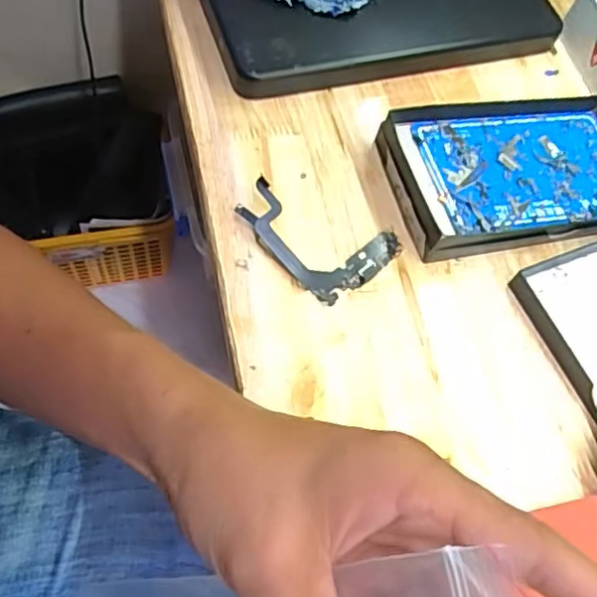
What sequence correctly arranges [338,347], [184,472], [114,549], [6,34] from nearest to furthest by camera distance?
[184,472] → [338,347] → [114,549] → [6,34]

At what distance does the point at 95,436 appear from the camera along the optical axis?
9.98 inches

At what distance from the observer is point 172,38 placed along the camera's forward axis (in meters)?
0.451

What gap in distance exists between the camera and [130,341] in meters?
0.248

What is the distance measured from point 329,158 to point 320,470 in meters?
0.268

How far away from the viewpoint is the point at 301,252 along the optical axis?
1.251ft

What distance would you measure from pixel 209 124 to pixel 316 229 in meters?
0.104

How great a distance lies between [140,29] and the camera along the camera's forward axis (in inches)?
35.62

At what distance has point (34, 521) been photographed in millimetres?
398

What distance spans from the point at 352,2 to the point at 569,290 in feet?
0.806

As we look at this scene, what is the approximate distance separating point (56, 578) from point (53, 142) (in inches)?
28.02

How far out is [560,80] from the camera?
503mm

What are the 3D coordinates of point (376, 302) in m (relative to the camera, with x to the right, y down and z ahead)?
(0.046, 0.002, 0.377)

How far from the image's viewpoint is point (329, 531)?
0.189 meters

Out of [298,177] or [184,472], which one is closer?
[184,472]

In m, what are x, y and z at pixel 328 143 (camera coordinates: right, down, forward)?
(0.020, -0.103, 0.422)

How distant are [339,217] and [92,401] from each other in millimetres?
206

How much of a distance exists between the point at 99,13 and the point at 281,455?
87.0cm

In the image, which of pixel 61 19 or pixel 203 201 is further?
pixel 61 19

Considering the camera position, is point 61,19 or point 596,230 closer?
point 596,230

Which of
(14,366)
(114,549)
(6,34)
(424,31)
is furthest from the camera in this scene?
(6,34)

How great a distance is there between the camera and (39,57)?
35.10 inches

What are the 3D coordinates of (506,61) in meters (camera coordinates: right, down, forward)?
(0.156, -0.179, 0.481)
